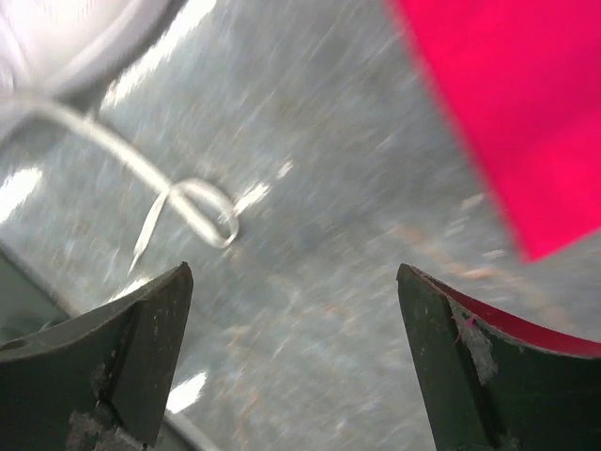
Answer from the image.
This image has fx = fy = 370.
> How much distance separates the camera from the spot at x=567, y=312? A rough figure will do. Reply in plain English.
29 cm from the camera.
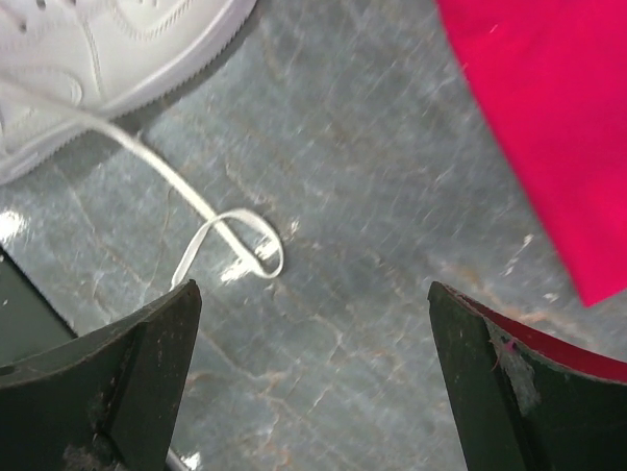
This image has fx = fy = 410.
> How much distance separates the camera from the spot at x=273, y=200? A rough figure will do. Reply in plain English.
29 cm from the camera.
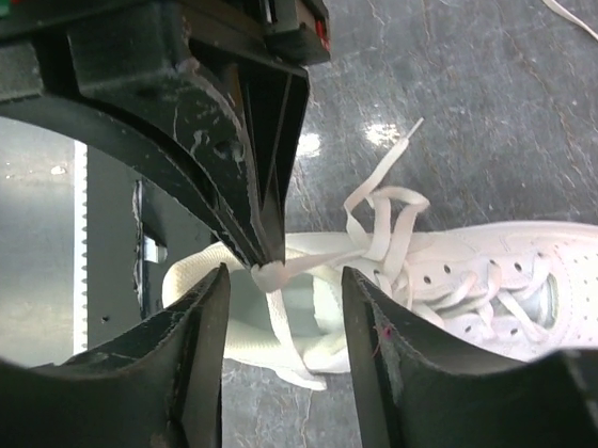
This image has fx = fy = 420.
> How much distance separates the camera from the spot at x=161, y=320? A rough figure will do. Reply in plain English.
10 cm from the camera.
